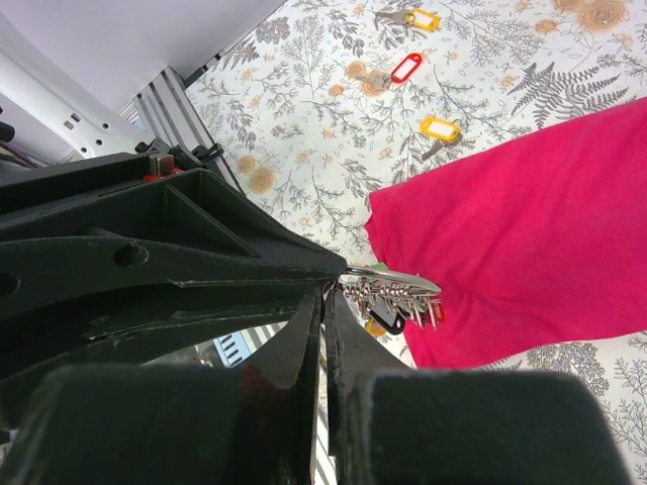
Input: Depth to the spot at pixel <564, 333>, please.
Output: 36.0 cm
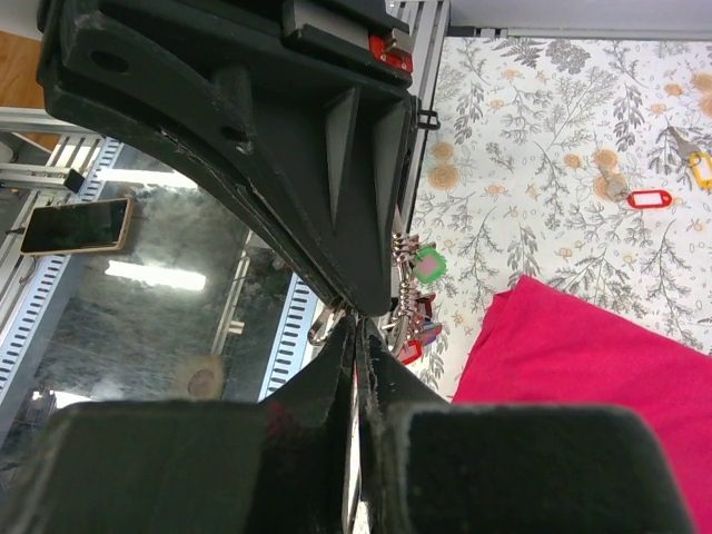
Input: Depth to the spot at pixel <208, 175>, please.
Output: 13.8 cm
